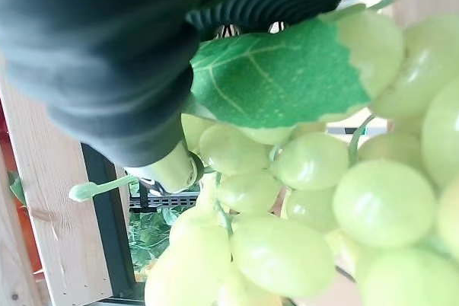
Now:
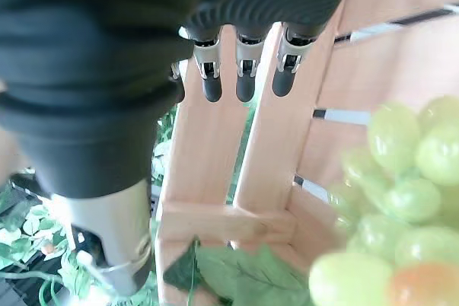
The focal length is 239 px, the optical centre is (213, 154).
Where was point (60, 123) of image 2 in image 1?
moved
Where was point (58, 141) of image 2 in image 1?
moved
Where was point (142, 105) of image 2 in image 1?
on the gripper
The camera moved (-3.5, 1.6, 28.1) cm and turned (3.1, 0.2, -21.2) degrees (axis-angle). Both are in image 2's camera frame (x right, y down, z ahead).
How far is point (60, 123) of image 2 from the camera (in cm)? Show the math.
Same point in image 1: it moved, so can't triangulate
Estimated depth ≈ 6.2 cm
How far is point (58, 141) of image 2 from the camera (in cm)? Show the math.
Same point in image 1: it moved, so can't triangulate
Estimated depth ≈ 6.5 cm
